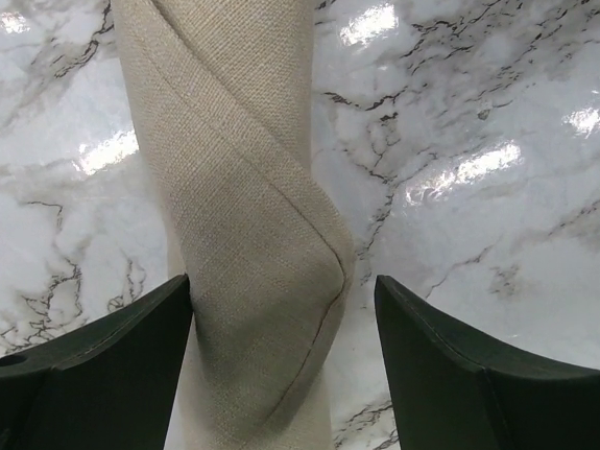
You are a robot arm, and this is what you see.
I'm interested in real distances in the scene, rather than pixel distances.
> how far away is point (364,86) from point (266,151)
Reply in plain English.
6.2 cm or so.
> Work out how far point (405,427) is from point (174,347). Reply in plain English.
The distance is about 7.2 cm.
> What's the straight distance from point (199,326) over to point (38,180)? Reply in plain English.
I'd say 9.5 cm.
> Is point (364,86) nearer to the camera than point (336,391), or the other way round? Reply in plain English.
Closer: point (364,86)
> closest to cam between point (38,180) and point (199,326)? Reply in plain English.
Point (199,326) sits closer.
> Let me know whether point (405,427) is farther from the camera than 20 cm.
Nope.
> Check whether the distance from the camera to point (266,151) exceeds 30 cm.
Nope.
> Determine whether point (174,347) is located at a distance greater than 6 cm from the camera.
Yep.
